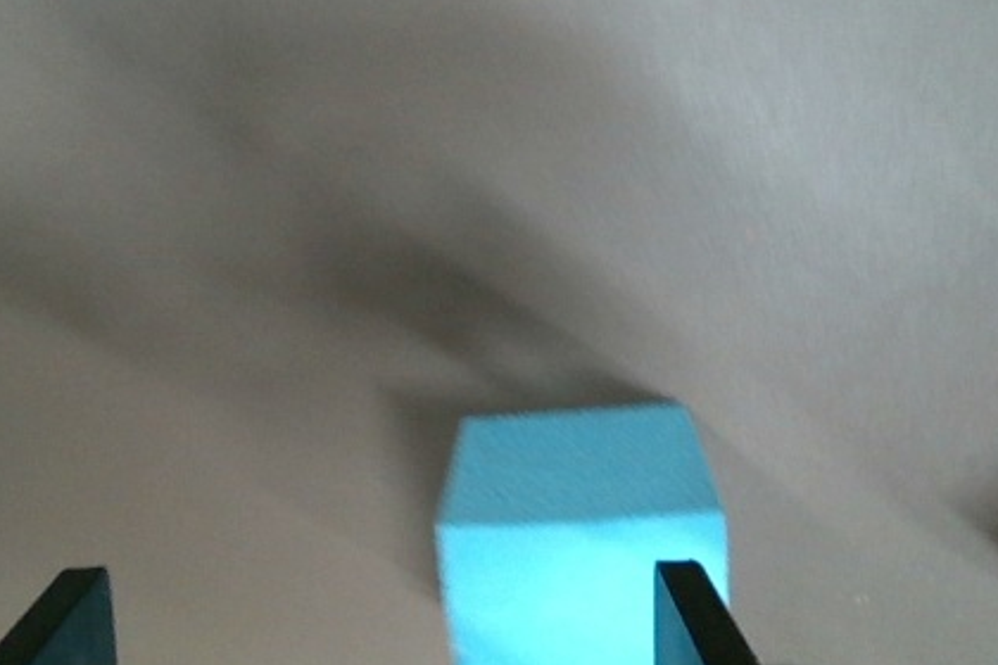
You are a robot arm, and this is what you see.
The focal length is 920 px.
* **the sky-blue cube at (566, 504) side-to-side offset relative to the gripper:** 36 millimetres to the right.
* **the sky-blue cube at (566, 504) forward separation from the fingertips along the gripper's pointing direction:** 32 millimetres.
